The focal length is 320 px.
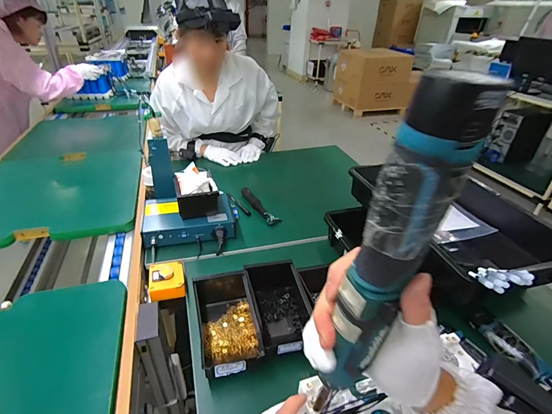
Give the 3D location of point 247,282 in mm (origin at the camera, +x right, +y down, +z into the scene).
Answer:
(-58, 147, 620)

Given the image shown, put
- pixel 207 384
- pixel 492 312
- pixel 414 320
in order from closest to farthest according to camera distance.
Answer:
1. pixel 414 320
2. pixel 207 384
3. pixel 492 312

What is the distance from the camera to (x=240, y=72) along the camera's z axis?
1133mm

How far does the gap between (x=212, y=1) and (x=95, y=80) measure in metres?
1.113

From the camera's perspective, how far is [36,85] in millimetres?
1424

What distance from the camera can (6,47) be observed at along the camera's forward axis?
1.336m

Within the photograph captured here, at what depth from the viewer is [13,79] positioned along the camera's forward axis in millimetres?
1390

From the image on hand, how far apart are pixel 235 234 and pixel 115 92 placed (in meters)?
1.541

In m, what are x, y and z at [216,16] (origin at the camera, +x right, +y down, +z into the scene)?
(-0.167, -0.525, 0.865)

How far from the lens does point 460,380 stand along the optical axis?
0.270m

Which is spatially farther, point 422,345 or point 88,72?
point 88,72

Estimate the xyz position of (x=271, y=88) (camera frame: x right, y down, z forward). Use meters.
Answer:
(-0.021, -0.455, 1.224)

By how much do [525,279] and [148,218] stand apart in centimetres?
75.6

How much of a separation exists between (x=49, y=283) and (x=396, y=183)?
135.1cm

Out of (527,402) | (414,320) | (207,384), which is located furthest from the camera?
(207,384)

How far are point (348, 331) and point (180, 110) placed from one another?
1.093 meters

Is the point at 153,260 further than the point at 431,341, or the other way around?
the point at 153,260

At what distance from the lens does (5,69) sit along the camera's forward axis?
1.360m

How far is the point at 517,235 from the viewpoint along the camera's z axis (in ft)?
2.423

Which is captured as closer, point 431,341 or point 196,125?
point 431,341

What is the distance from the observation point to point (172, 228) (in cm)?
77.2

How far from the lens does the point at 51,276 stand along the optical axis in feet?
3.763

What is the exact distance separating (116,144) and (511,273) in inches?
69.88
